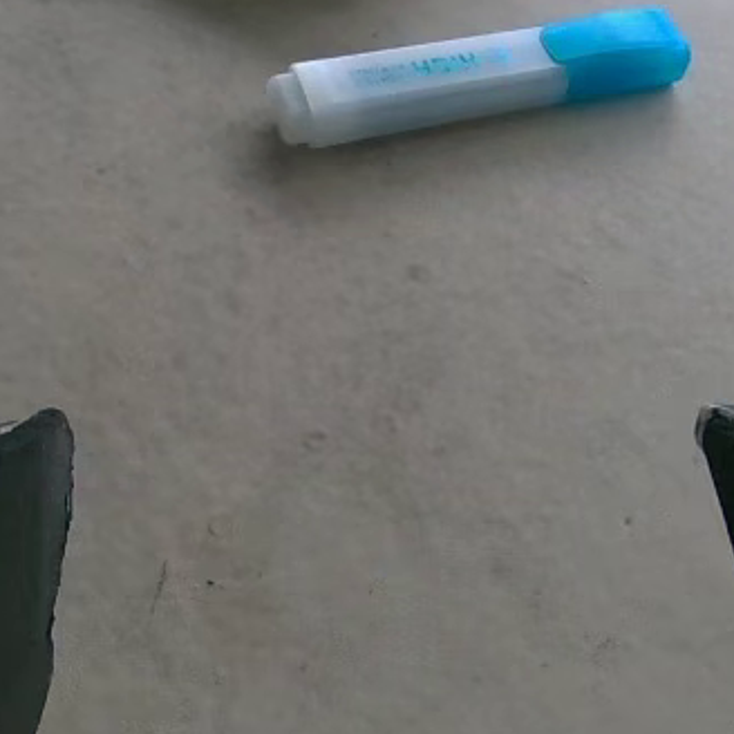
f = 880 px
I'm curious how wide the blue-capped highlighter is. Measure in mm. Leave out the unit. 20
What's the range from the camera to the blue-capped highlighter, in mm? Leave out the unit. 220
